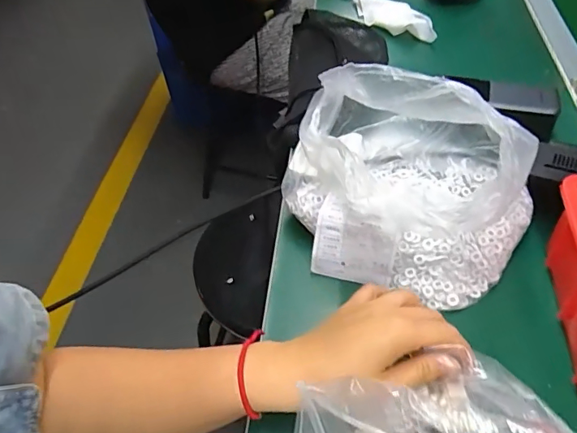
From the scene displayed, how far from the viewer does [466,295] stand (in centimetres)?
42.6

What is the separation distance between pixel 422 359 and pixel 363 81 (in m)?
0.213

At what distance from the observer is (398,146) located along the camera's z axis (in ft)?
1.541

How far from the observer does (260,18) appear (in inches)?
50.85

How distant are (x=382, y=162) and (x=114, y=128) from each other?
1551 mm

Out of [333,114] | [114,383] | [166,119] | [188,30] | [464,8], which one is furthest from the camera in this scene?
[166,119]

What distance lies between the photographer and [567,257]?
16.58 inches

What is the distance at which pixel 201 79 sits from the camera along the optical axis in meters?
1.593

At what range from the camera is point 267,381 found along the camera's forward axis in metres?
0.340

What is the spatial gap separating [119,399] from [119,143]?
153.7 centimetres

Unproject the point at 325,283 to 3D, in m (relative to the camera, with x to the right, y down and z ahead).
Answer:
(0.035, 0.064, 0.457)

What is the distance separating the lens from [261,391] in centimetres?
34.1

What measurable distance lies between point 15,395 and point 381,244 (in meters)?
0.295

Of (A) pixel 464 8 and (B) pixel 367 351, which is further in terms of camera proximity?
(A) pixel 464 8

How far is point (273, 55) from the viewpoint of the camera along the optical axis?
1087mm

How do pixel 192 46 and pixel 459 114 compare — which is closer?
pixel 459 114

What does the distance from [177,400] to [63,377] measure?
91mm

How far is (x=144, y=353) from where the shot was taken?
38.7 cm

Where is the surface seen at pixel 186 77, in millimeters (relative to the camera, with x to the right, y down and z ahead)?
(-339, -460, 1583)

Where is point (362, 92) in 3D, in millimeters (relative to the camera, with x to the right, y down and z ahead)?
(59, -99, 380)

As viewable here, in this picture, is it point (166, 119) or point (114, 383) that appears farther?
point (166, 119)

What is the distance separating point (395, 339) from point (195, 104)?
1.428 metres

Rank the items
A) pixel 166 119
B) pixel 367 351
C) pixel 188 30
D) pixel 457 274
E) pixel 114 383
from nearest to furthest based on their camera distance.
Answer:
pixel 367 351
pixel 114 383
pixel 457 274
pixel 188 30
pixel 166 119
